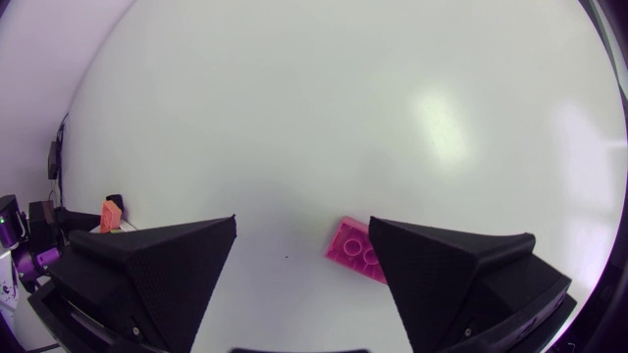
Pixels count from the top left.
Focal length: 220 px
- How far is the red brick @ <358, 249> from me, looking through this camera? No need to be exact.
- roughly 15 centimetres
- How far is pixel <325, 273> from me, looking through this camera? No need to be exact.
- roughly 17 centimetres
- Is pixel <287, 87> farther from the camera than pixel <213, 261>?
- yes
- Give the depth of pixel <190, 251> relative to the camera. No need to be exact.
- roughly 7 centimetres
- Find the depth of pixel <275, 108>. No need to be exact.
- roughly 19 centimetres
- Compute the depth of pixel <366, 279> in camera coordinates. No need to be exact.
- roughly 16 centimetres
- how far away is pixel <309, 321> from the camera in this shot
No need to be exact.
- roughly 18 centimetres
